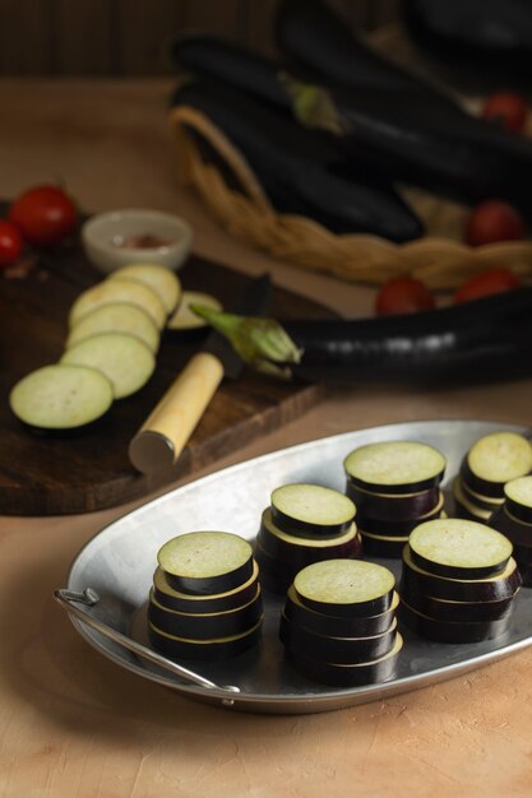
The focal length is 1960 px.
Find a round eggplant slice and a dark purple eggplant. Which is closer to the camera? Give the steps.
Round eggplant slice: at (347, 671), depth ≈ 106.8 cm
Dark purple eggplant: at (301, 162), depth ≈ 160.8 cm
Depths: 106.8 < 160.8
Closer: round eggplant slice
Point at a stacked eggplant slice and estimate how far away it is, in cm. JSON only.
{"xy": [206, 598], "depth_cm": 107.5}
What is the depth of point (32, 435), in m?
1.323
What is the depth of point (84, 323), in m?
1.413
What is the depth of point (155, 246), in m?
1.587
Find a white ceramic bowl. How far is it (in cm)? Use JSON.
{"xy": [130, 228], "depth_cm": 161.3}
